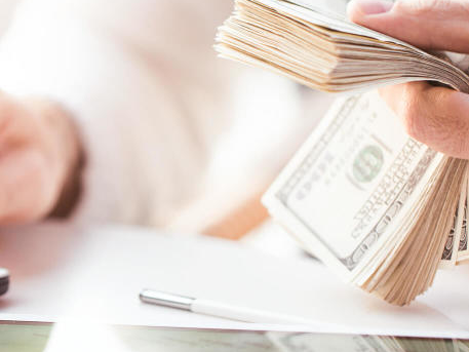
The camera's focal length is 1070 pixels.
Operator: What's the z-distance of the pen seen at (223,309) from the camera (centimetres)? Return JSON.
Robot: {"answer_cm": 45.4}
